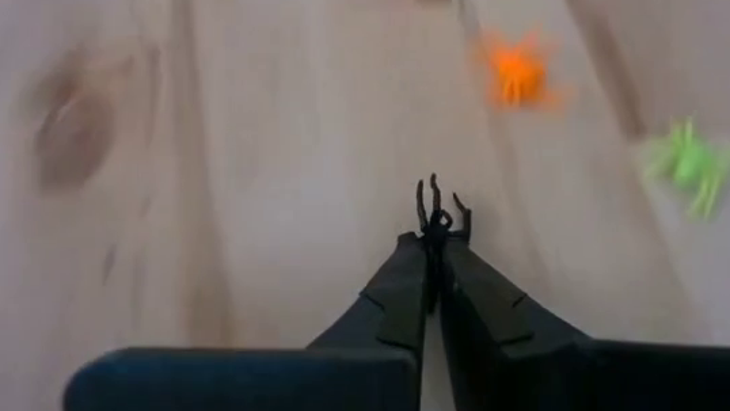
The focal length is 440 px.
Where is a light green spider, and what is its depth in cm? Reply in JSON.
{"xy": [689, 168], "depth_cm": 12.6}
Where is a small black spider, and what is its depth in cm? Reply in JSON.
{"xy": [441, 214], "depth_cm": 10.8}
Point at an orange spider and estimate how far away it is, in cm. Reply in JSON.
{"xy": [517, 73], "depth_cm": 12.3}
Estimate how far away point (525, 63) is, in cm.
12.6
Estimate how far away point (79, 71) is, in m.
0.103
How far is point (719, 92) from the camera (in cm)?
13.8
